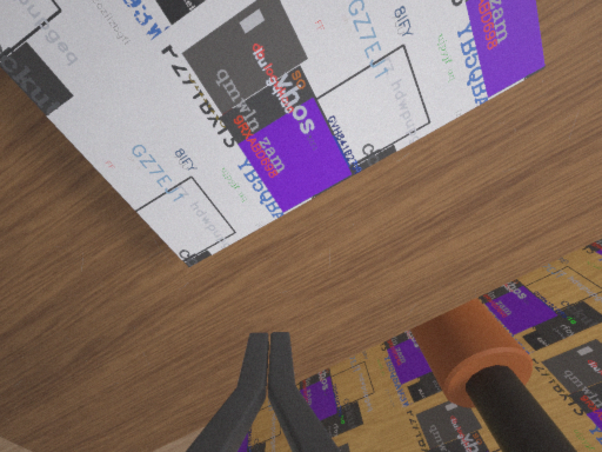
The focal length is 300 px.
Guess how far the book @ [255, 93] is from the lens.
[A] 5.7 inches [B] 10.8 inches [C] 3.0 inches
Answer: A
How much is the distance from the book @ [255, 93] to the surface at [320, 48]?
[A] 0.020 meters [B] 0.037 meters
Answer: B
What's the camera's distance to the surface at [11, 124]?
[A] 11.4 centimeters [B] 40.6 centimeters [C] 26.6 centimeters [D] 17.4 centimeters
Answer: D
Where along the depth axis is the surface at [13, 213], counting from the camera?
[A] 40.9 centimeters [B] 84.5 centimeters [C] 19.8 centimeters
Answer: C
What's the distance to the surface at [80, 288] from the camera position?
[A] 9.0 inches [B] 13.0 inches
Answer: A
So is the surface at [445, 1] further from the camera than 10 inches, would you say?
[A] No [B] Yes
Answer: A
